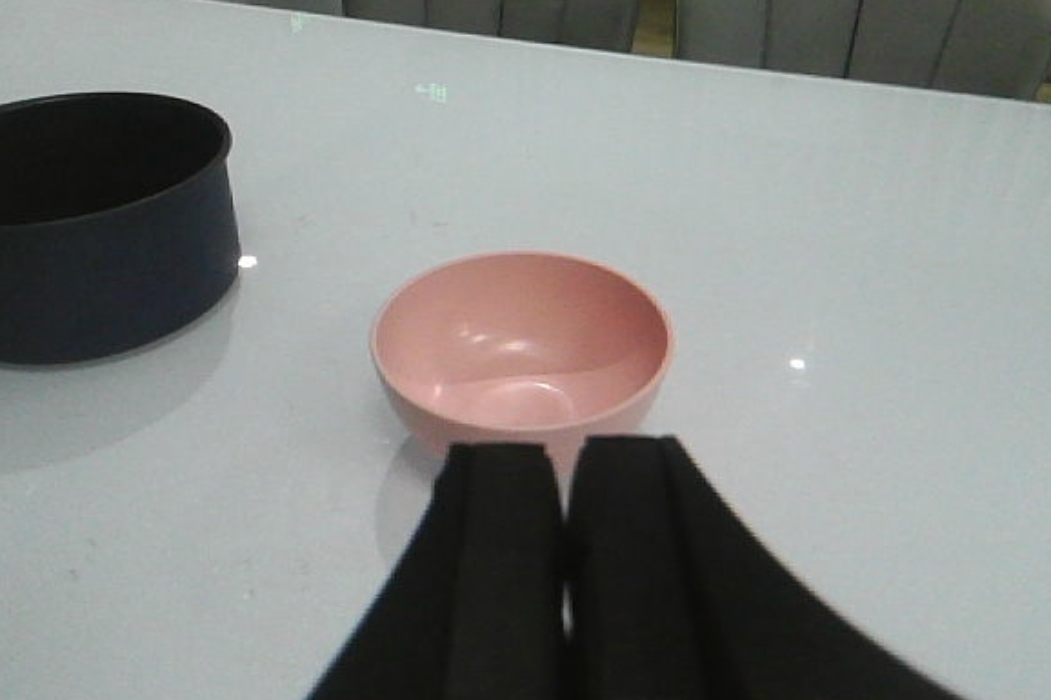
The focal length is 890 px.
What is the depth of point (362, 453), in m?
0.413
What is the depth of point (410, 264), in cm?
55.5
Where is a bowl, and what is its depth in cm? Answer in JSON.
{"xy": [539, 348], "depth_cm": 46.0}
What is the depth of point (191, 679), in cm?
31.5
